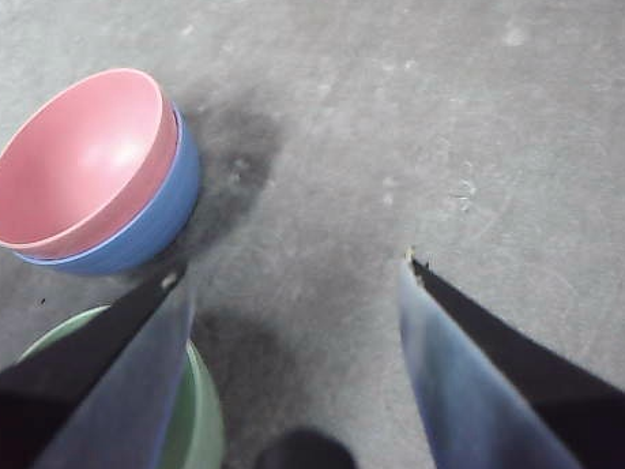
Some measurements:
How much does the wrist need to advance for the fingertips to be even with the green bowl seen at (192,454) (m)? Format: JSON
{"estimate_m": 0.117}
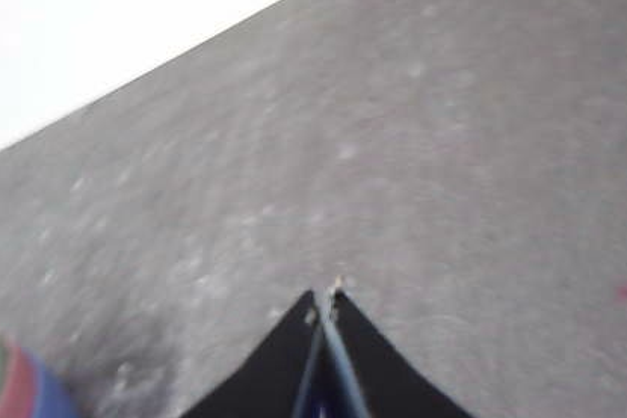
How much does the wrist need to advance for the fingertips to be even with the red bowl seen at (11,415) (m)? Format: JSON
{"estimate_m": 0.176}
